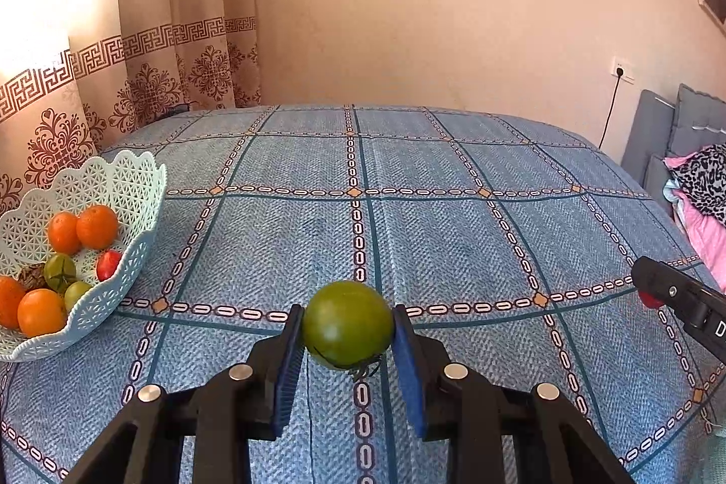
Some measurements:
Confirm or deny: the green tomato at 348,323 is wider than 0.02 m. Format: JSON
=> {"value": true}
Judging from the image, how far is the red tomato at 107,262 from the green tomato at 348,323 in metres? Format: JSON
=> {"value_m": 0.171}
Between the lattice basket at 129,185 and the large orange at 96,228, how far is it in metres? Format: JSON
=> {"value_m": 0.055}
Out of the lattice basket and the green tomato at 348,323, which one is the farther away? Format: JSON
=> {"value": "lattice basket"}
